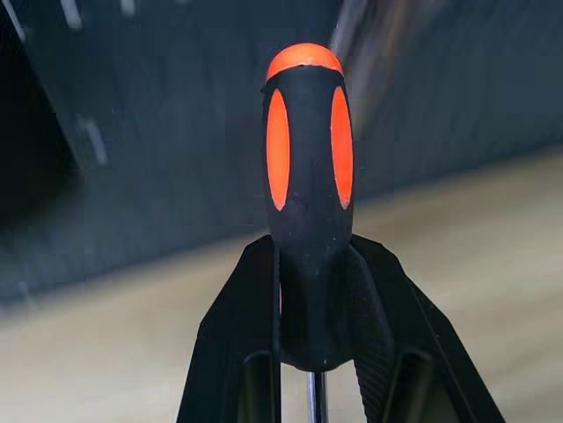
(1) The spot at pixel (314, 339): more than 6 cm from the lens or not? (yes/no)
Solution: Yes
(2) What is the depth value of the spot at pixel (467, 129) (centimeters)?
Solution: 25.9 cm
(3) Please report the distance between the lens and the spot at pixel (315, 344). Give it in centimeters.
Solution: 8.4 cm
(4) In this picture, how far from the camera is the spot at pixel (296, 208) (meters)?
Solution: 0.081 m
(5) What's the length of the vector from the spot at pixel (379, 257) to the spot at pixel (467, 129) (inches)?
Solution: 9.0 in
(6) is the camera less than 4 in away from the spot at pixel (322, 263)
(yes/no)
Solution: Yes
